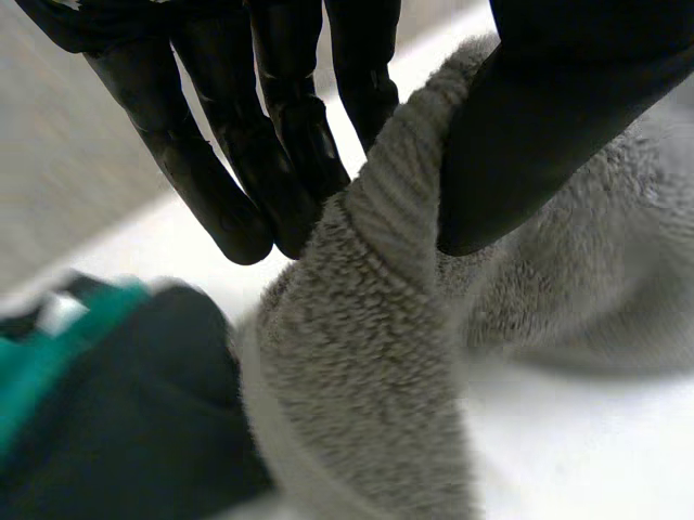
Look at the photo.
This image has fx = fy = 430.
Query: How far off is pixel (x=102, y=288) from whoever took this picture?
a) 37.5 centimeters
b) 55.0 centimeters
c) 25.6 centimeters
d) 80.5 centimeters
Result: a) 37.5 centimeters
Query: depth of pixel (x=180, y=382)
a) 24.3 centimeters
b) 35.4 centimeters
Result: a) 24.3 centimeters
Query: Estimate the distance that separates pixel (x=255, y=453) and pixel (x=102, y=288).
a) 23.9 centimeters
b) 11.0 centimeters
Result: a) 23.9 centimeters
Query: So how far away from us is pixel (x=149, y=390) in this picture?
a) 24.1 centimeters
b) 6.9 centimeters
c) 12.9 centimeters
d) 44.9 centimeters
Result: a) 24.1 centimeters
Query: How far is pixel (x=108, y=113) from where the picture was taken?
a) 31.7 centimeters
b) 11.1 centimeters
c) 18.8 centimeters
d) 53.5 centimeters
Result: d) 53.5 centimeters
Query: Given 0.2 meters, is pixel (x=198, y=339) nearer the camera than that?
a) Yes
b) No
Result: b) No
